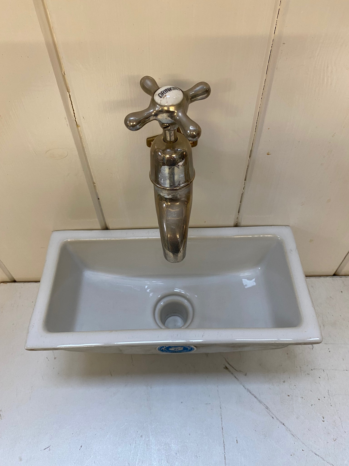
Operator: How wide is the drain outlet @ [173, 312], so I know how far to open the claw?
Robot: 4.7 centimetres.
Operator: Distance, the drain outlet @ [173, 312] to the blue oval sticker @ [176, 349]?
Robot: 9.8 centimetres.
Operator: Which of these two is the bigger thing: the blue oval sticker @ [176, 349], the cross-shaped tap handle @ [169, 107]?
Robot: The cross-shaped tap handle.
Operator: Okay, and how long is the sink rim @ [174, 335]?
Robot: 26.7 centimetres.
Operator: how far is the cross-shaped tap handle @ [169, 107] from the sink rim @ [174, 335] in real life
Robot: 20.8 centimetres.
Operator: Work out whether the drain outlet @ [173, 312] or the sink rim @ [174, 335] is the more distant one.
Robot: The drain outlet.
